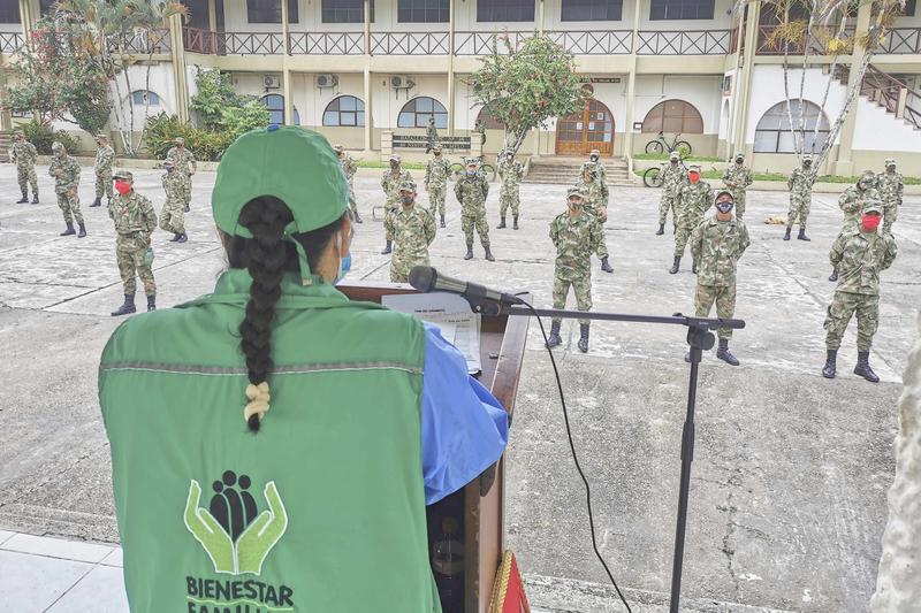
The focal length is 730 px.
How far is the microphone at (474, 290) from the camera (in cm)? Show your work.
Edge pixels: (409, 272), (525, 303)
True size parallel to the image plane ≈ 26.1 cm
Apparent size = sqrt((525 - 409)^2 + (303 - 272)^2) = 120 px
Depth = focal length * true size / apparent size = 730 * 26.1 / 120 = 158.8 cm
